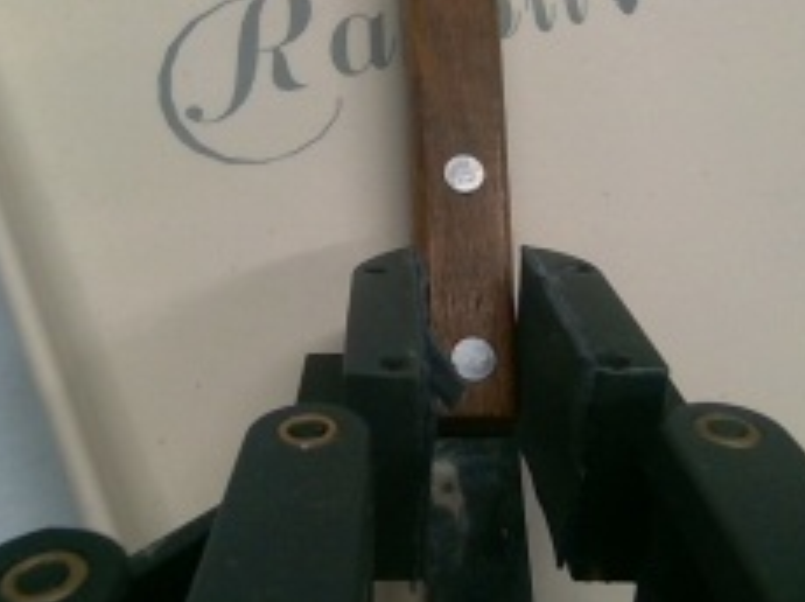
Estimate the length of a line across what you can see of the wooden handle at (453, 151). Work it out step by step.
Actual span ≈ 1.2 cm
Endpoints: (415, 154), (506, 148)
Span in the image = sqrt((506 - 415)^2 + (154 - 148)^2) = 91 px
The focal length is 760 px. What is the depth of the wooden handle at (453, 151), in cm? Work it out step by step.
Depth = focal length * actual span / span in the image = 760 * 1.2 / 91 = 10.0 cm
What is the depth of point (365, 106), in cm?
12.7
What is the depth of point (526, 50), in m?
0.14
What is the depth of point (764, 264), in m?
0.14
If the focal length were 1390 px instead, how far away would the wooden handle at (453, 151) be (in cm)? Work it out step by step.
Depth = focal length * actual span / span in the image = 1390 * 1.2 / 91 = 18.3 cm
